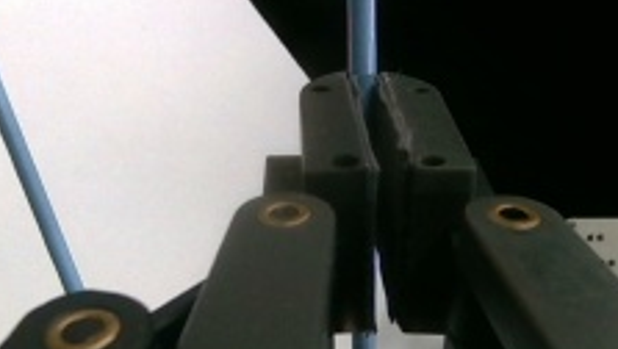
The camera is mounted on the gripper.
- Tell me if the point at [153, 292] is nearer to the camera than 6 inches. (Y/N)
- N
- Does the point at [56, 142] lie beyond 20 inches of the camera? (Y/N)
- N
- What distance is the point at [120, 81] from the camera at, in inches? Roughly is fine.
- Approximately 18 inches
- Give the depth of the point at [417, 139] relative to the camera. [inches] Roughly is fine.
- Approximately 4 inches
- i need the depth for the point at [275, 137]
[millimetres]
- Approximately 558 millimetres
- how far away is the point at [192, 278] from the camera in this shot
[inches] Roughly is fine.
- Approximately 15 inches
